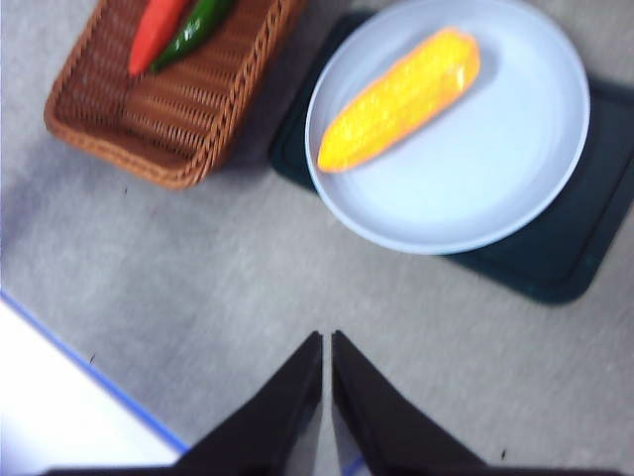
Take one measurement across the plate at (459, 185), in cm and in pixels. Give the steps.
Actual span ~ 19.7 cm
Edge pixels: (306, 126), (586, 126)
Span in the image = 586 - 306 = 280 px
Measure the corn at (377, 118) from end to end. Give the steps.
Actual span ~ 13.9 cm
Edge pixels: (318, 165), (475, 42)
Span in the image = sqrt((475 - 318)**2 + (165 - 42)**2) = 199 px
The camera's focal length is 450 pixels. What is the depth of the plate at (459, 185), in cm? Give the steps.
Depth = focal length * actual span / span in the image = 450 * 19.7 / 280 = 31.7 cm
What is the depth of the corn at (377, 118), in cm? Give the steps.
Depth = focal length * actual span / span in the image = 450 * 13.9 / 199 = 31.4 cm
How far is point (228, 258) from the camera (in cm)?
38.5
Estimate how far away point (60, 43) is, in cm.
51.5
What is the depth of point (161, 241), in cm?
41.0
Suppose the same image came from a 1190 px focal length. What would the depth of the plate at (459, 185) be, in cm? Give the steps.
Depth = focal length * actual span / span in the image = 1190 * 19.7 / 280 = 83.7 cm
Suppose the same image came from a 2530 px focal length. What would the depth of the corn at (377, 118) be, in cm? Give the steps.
Depth = focal length * actual span / span in the image = 2530 * 13.9 / 199 = 176.7 cm
